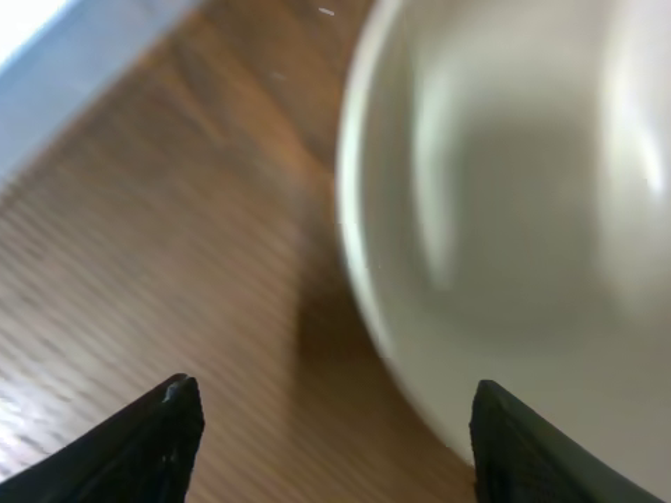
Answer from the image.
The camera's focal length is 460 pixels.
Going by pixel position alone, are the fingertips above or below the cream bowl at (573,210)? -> Below.
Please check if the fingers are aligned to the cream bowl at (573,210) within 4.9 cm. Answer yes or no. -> No.
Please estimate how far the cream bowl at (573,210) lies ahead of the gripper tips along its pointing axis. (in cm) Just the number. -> 10.2
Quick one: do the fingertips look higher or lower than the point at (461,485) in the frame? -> Higher.
